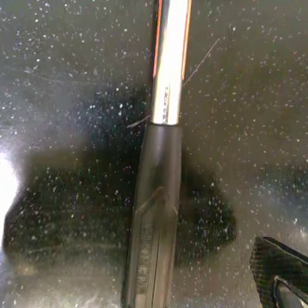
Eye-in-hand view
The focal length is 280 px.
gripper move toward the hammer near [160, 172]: 1.2 centimetres right, 2.2 centimetres up and 1.3 centimetres forward
